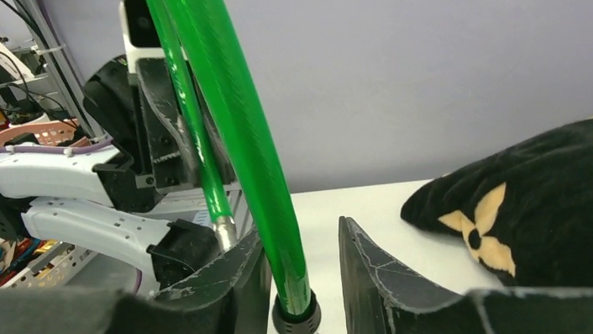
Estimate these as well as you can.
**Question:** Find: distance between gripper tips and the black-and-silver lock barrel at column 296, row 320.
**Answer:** approximately 3.9 centimetres

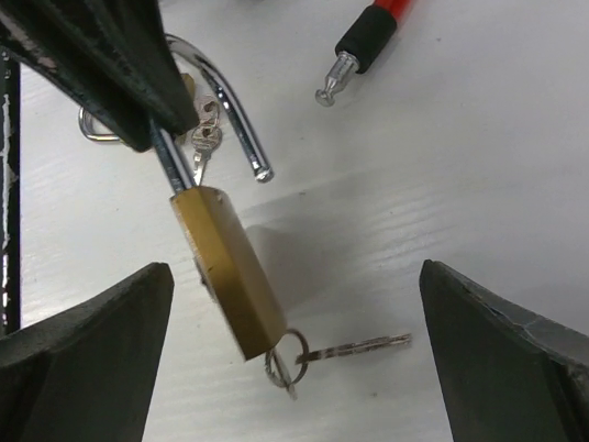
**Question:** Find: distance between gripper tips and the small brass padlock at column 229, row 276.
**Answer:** approximately 2.7 centimetres

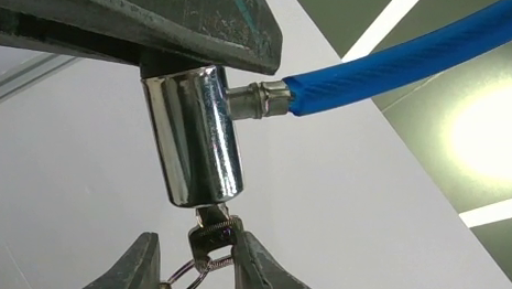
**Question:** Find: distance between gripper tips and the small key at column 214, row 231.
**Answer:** approximately 0.9 centimetres

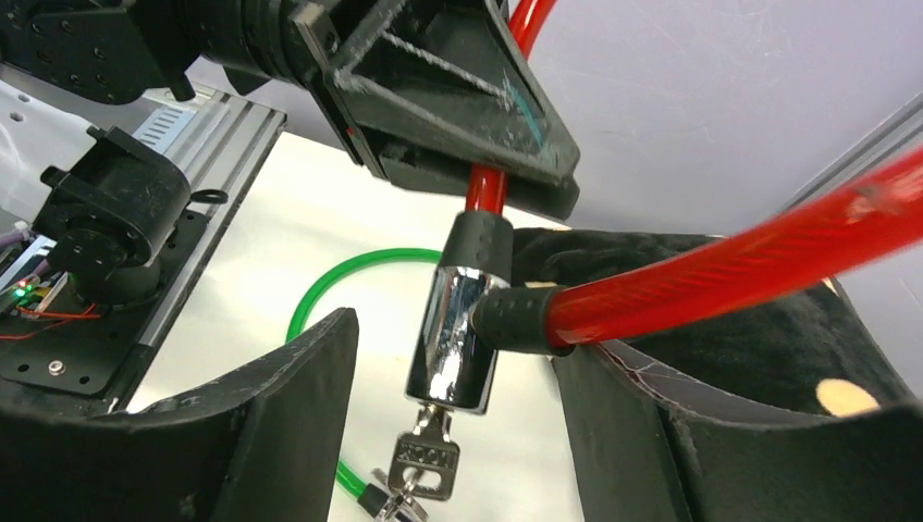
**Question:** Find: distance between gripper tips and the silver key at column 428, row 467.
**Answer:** approximately 4.8 centimetres

